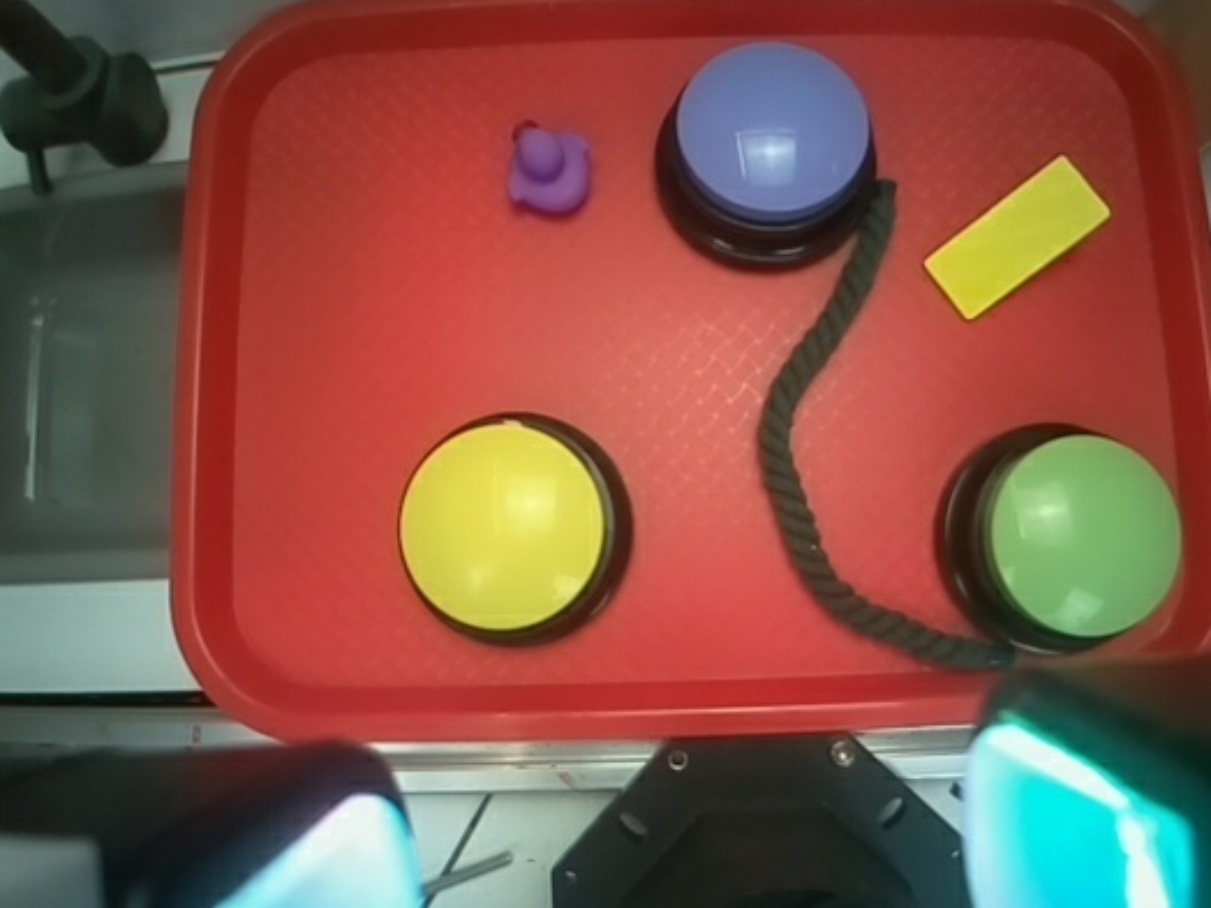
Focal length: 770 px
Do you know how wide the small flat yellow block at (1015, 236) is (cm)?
Approx. 3.2 centimeters

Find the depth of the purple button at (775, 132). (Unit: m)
Approx. 0.280 meters

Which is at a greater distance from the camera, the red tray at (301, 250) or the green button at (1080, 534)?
The red tray

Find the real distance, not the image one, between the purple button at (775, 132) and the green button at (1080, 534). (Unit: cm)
Approx. 18.2 centimeters

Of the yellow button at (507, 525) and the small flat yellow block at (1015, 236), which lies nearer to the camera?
The yellow button

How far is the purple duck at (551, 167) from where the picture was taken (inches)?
Approx. 11.6 inches

